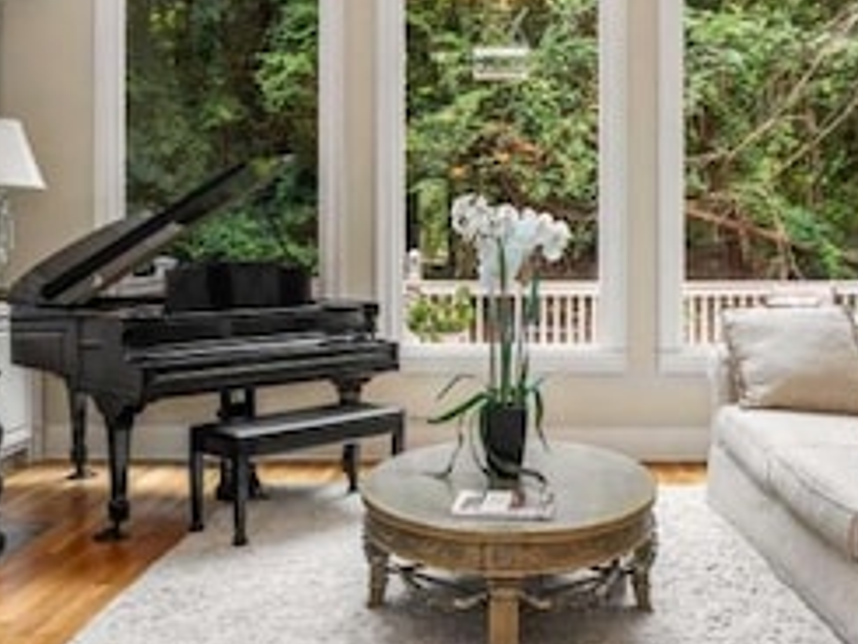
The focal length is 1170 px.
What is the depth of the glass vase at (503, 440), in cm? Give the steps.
Edge pixels: (503, 400), (503, 480)
Physical span ≈ 24.1 cm
Span in the image = 480 − 400 = 80 px
Depth = focal length × physical span ÷ span in the image = 1170 × 24.1 ÷ 80 = 352.5 cm
